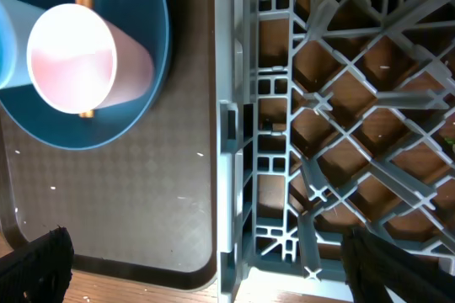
1. is the gripper right of the pale pink cup @ [89, 64]?
yep
2. which direction does the light blue cup @ [2, 19] need to be dragged to reach the pale pink cup @ [89, 64], right or left?
right
3. Say the robot moves its gripper 0.32m forward in the direction it's pointing. Would the fingertips end up short of where they'd be level with the pale pink cup @ [89, 64]?
nope
4. If the gripper has to avoid the pale pink cup @ [89, 64], which way should it move vertically in the image, up or down?
down
